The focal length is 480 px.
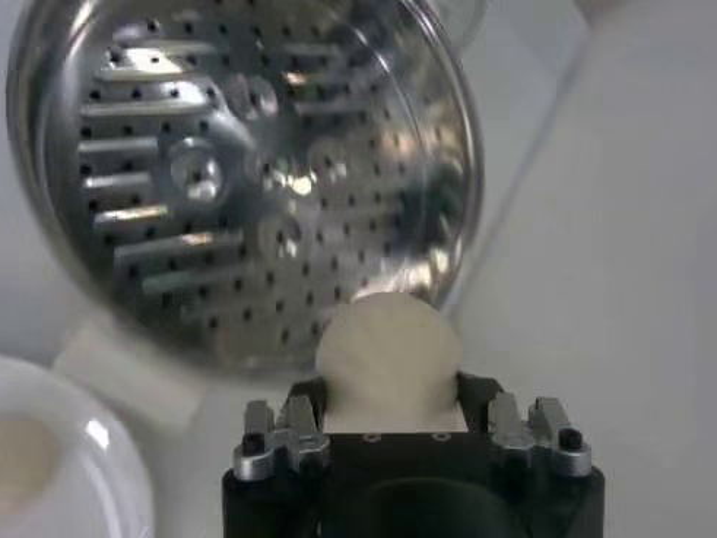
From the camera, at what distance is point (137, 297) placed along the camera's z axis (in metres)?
0.32

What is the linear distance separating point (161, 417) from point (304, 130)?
228 millimetres

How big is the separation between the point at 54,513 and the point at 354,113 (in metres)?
0.42

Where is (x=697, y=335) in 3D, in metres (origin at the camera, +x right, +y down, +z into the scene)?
(0.298, 0.058, 0.409)

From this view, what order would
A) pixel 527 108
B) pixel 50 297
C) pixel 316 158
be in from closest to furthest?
pixel 316 158 < pixel 50 297 < pixel 527 108

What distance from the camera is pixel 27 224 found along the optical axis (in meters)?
0.42

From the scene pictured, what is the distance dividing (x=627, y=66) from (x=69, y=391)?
0.77m

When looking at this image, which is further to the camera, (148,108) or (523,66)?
(523,66)

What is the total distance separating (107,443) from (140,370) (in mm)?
196

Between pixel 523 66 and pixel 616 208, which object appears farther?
pixel 523 66

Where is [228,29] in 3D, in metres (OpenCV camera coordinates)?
(-0.095, -0.174, 0.355)

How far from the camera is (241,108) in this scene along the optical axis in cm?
35.7

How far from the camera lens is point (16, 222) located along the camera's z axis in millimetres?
418

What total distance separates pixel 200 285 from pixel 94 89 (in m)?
0.14

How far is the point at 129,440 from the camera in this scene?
1.382 feet

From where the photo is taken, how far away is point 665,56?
0.61 m

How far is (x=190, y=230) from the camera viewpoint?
1.109 feet

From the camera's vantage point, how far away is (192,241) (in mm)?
338

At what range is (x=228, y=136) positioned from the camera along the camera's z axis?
0.35m

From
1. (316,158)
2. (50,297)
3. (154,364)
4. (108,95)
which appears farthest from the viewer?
(50,297)

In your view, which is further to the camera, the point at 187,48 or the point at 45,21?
the point at 187,48

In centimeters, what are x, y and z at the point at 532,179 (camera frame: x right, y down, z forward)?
(24.6, -12.7, 67.4)

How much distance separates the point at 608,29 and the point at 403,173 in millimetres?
595
